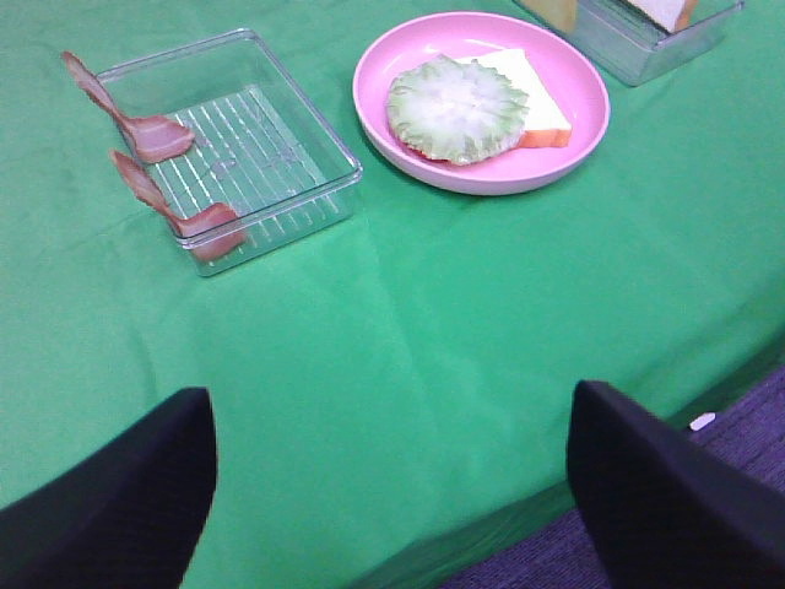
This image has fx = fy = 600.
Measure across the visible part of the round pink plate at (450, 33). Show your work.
Real size ≈ 20.7 cm
Edges: (355, 103), (608, 103)
Size in pixels = 608 - 355 = 253 px
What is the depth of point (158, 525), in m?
0.094
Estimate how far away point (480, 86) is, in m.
0.505
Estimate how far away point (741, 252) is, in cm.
45.2
